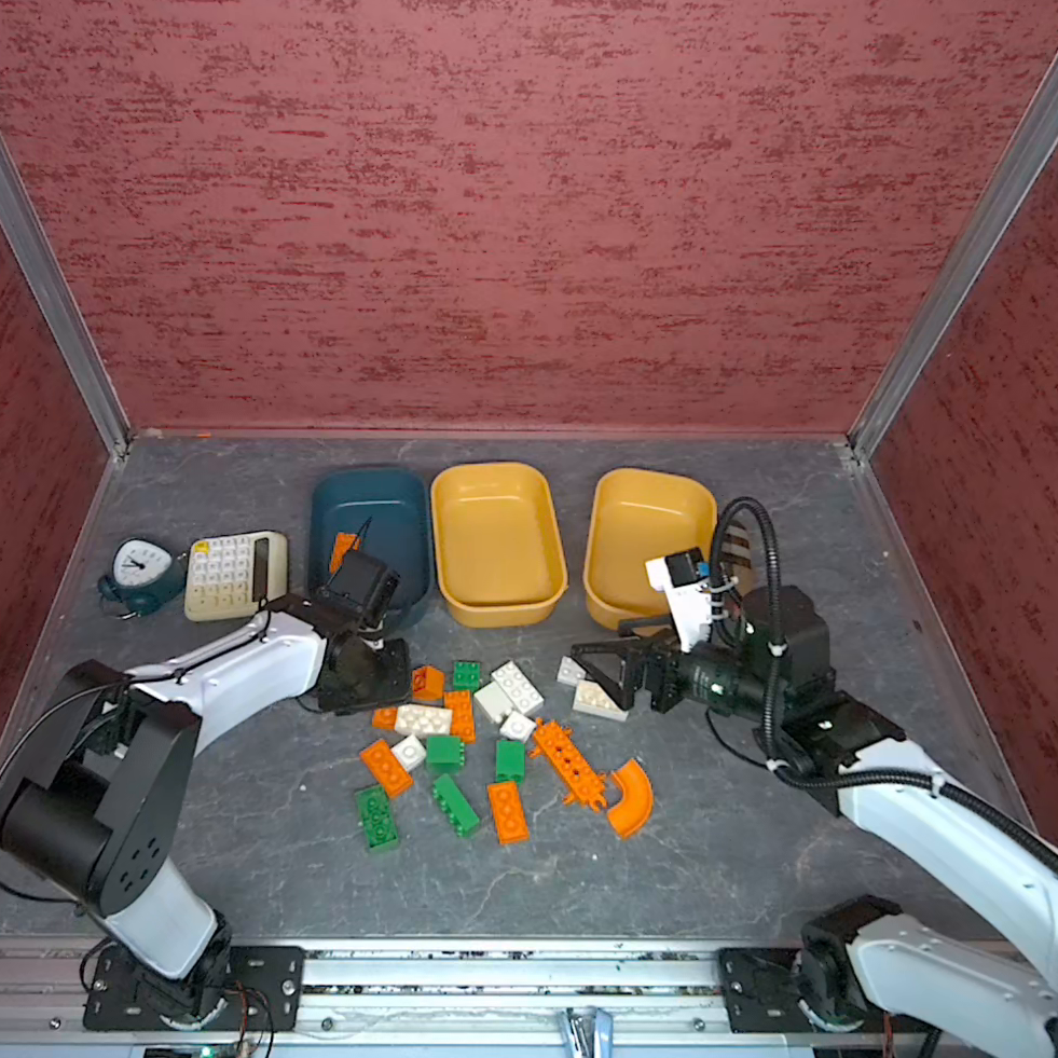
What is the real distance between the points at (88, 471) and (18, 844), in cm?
83.8
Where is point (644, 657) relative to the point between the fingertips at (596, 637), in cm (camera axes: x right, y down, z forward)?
2.7, 0.3, -9.2
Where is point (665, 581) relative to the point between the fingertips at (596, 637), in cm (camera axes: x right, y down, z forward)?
5.3, -6.5, -7.1
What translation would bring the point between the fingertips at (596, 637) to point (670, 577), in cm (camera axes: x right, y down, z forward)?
5.6, -6.9, -7.4
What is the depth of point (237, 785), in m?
0.890
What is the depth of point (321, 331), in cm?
112.9
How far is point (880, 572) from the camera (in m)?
1.095
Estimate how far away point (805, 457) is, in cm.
123.7
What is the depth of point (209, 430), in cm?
126.4
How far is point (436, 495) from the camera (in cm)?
108.3
